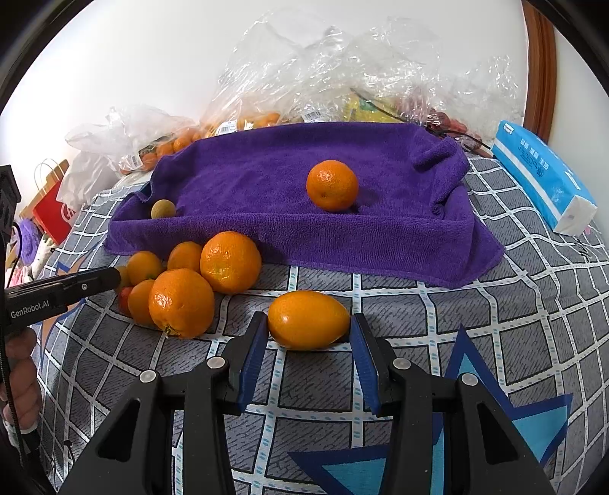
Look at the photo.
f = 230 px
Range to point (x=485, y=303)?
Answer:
approx. 109 mm
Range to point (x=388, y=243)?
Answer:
approx. 134 mm
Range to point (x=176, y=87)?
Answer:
approx. 359 mm
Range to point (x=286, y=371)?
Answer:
approx. 114 mm
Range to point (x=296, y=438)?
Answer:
approx. 87 mm
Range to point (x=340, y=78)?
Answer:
approx. 283 mm
